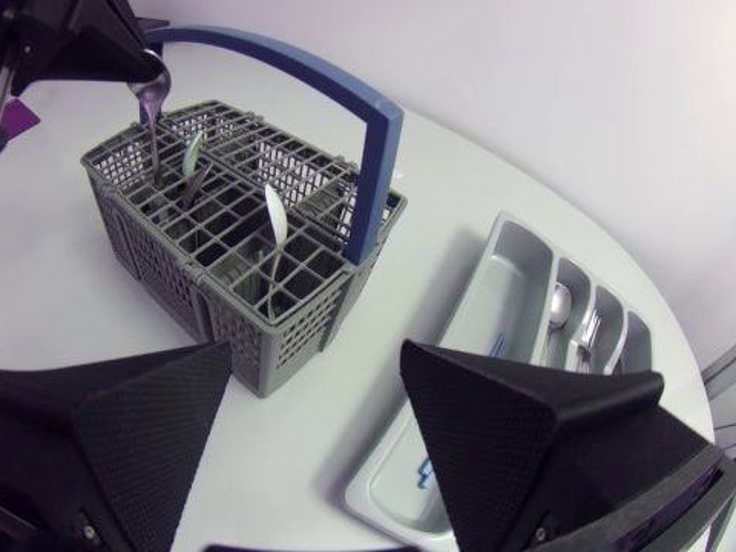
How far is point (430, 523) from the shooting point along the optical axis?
0.209 m

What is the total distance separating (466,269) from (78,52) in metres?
0.406

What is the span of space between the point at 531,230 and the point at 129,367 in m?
0.423

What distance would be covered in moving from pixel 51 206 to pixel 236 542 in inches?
16.32

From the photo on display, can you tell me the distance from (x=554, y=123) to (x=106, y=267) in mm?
744

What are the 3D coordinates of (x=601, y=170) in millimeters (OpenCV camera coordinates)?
(480, -199, 565)

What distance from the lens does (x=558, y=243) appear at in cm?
51.1

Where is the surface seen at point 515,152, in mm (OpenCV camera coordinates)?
(311, -246, 642)

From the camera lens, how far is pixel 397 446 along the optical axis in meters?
0.250

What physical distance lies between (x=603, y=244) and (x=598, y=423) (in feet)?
2.232

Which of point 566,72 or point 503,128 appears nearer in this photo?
point 566,72

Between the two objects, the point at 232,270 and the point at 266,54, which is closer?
the point at 266,54

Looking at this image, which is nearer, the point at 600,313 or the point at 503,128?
the point at 600,313

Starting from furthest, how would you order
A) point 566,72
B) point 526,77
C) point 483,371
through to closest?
point 526,77 > point 566,72 > point 483,371

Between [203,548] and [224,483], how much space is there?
0.054 m

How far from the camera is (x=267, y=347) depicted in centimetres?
17.1

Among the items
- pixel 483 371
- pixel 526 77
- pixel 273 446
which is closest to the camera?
pixel 483 371

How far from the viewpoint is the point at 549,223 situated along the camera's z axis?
0.542 metres

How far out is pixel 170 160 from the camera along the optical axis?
0.211m

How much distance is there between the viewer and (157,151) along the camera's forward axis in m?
0.207

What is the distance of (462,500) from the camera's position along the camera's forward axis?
70 millimetres

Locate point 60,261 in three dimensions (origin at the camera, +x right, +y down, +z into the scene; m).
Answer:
(-0.309, -0.011, 0.252)

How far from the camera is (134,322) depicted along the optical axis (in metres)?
0.249
